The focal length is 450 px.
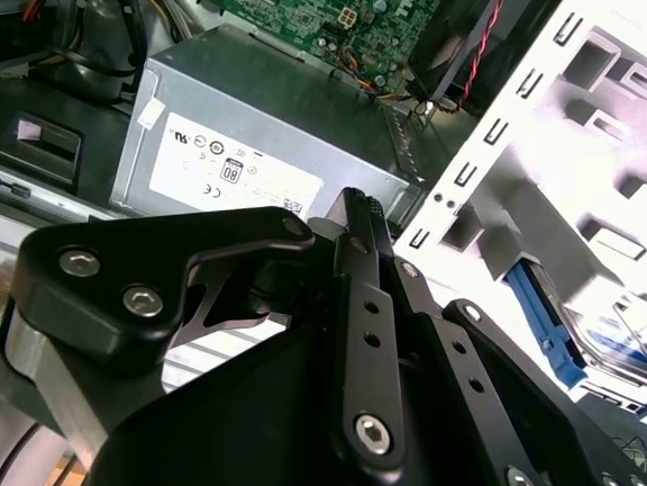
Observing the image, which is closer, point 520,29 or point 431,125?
point 520,29

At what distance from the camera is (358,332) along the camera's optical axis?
0.083 metres

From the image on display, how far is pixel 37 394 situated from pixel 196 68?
16.8cm

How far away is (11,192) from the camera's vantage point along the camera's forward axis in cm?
21.6

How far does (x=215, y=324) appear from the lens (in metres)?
0.107

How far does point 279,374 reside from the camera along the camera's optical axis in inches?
3.02

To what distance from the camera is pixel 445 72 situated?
189 millimetres

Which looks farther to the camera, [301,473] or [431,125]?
[431,125]

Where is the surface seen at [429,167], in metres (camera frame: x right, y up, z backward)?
(0.059, 0.042, -0.249)

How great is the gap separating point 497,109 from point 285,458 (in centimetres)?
16.5

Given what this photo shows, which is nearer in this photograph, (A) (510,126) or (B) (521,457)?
(B) (521,457)

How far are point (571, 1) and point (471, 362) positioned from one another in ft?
0.481

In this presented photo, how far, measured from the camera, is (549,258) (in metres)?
0.305

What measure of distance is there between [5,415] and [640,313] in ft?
2.043

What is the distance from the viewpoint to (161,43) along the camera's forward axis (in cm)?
32.3

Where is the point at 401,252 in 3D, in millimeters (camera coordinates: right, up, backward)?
(38, -5, -220)

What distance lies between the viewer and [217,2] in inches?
11.94
